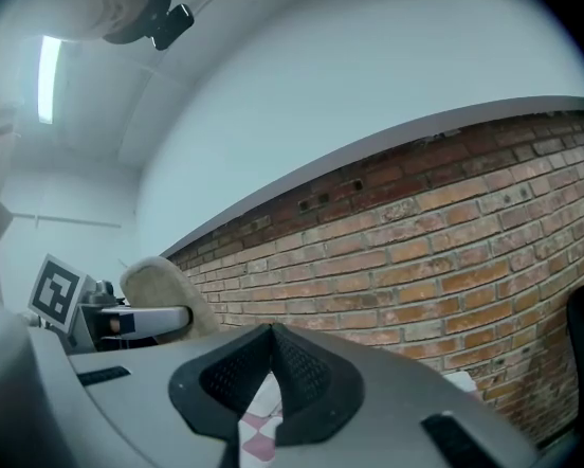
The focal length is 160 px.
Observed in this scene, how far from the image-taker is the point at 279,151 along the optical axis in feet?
1.580

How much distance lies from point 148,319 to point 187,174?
96.1 centimetres

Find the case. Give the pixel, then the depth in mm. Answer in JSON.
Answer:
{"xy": [164, 290], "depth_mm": 144}

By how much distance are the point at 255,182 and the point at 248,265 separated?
0.356 meters

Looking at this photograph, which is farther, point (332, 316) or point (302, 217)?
point (302, 217)

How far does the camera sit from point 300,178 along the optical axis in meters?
0.501

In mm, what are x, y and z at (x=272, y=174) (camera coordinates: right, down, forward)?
(-59, -188, 487)

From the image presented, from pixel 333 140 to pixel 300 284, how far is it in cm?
45.5

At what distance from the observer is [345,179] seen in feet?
1.685

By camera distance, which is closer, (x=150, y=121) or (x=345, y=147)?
(x=345, y=147)

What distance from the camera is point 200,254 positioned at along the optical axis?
891 millimetres

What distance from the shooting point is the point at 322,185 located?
0.552 meters

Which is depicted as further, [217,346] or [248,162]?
[248,162]

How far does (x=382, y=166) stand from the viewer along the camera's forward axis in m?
0.458

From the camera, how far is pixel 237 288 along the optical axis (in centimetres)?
69.4

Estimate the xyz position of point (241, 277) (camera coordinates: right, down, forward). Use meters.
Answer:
(-0.228, 0.200, 0.688)

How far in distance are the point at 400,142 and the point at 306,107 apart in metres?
0.302

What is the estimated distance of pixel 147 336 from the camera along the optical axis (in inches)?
4.10
